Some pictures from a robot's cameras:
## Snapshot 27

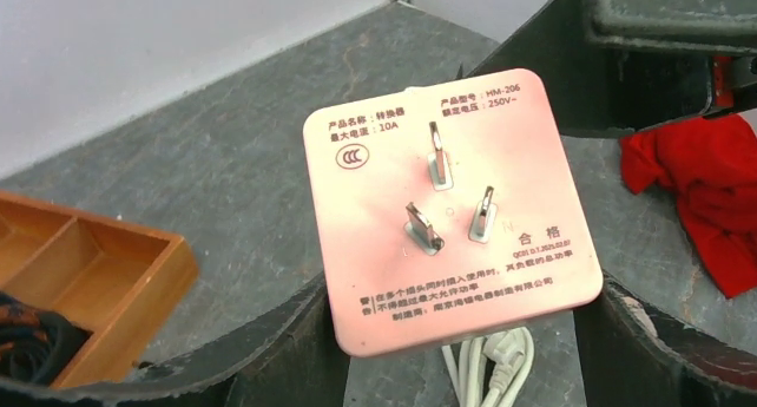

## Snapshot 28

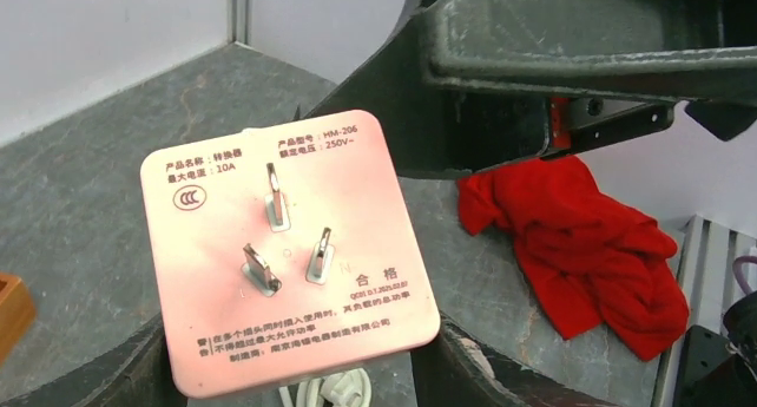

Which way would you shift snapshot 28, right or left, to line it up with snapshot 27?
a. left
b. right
b. right
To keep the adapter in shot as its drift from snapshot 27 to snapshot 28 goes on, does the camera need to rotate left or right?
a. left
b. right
a. left
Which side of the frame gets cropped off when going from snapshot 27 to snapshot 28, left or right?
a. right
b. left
b. left
